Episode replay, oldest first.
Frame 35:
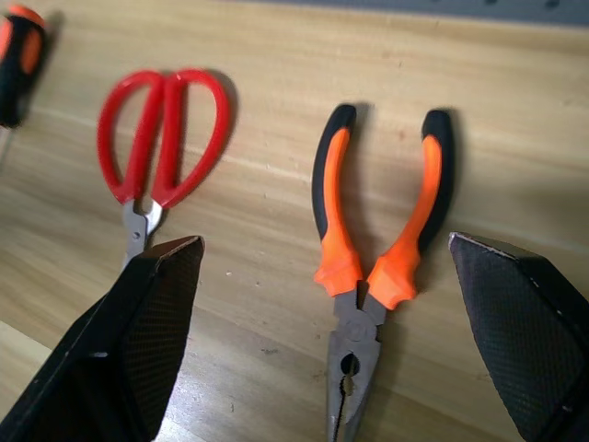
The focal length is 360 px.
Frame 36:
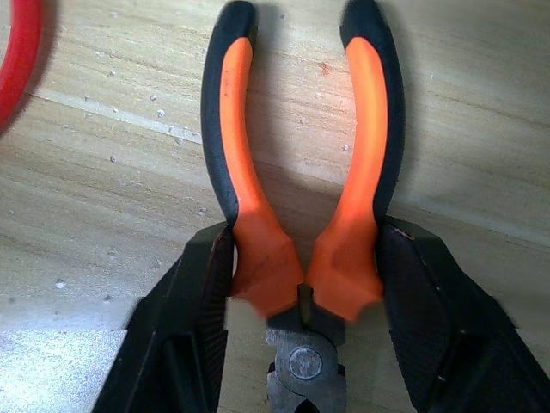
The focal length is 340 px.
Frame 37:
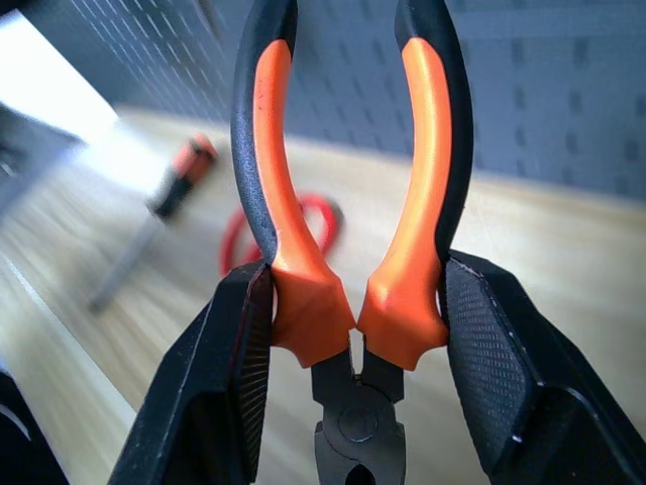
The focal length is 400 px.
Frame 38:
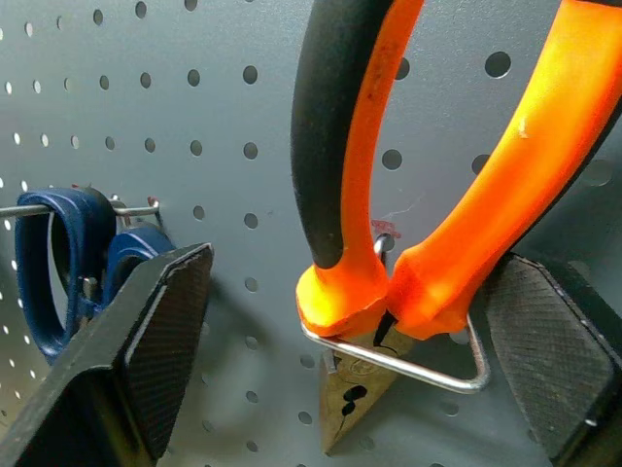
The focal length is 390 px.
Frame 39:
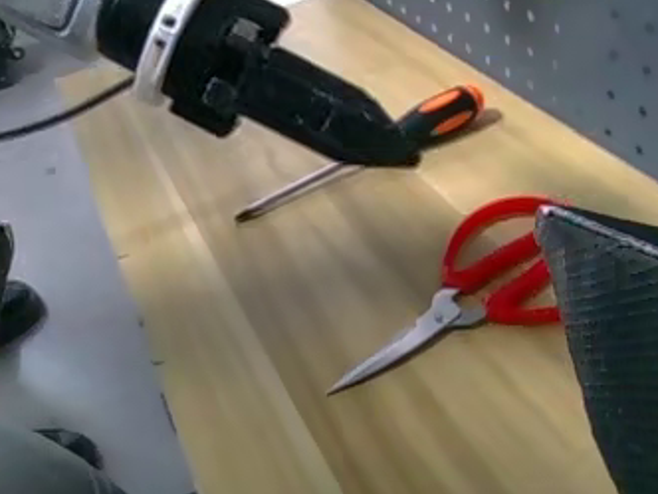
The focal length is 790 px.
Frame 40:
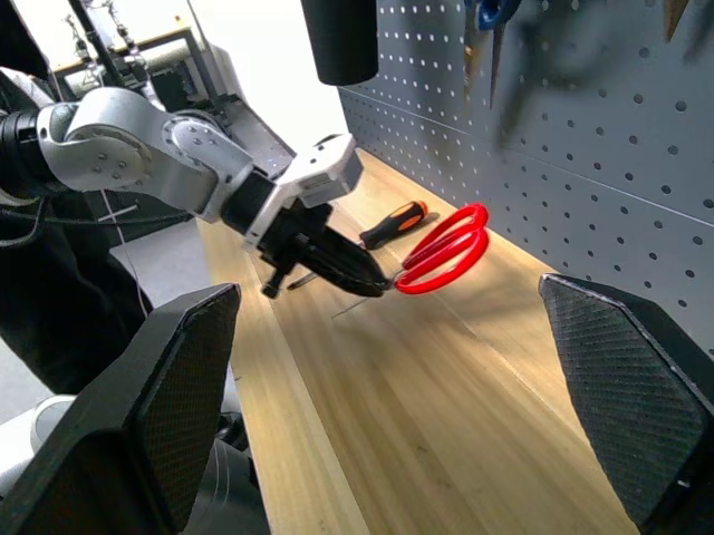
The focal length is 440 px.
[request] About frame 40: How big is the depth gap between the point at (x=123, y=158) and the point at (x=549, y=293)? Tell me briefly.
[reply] Roughly 19.7 centimetres farther from the camera.
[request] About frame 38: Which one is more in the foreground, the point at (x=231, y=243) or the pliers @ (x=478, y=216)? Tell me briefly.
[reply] Pretty sure it's the pliers @ (x=478, y=216).
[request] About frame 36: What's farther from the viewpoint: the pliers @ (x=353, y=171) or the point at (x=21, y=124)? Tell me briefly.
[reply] It would be the point at (x=21, y=124).
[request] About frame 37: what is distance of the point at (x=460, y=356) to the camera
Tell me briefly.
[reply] Looks like 8.1 centimetres.
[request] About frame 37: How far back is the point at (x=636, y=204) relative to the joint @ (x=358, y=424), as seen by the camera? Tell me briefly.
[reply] 11.3 centimetres more distance.
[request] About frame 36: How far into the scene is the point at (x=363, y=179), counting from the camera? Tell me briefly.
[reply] The depth is 9.0 centimetres.
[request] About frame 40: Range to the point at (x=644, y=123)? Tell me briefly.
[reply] The depth is 24.8 centimetres.
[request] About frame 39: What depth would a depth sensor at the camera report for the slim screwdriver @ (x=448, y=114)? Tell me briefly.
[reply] It's roughly 51.1 centimetres from the lens.
